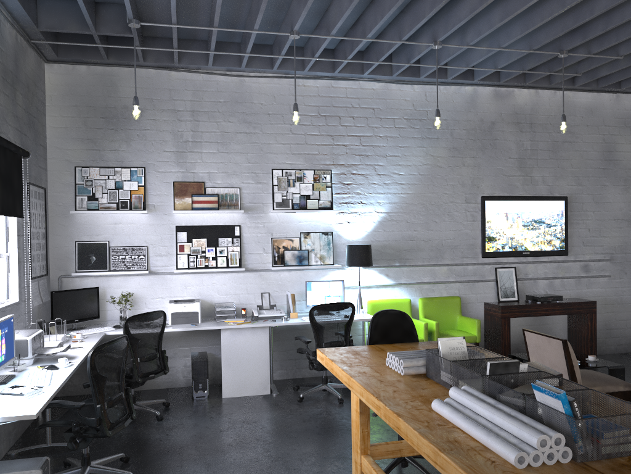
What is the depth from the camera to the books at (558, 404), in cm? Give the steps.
Opposite edges: (531, 383), (583, 446)
Actual size parallel to the image plane ≈ 30.3 cm
Size in pixels = √((583 - 531)² + (446 - 383)²) = 82 px
Focal length ≈ 550 px
Depth = focal length × actual size / size in pixels = 550 × 30.3 / 82 = 203.2 cm
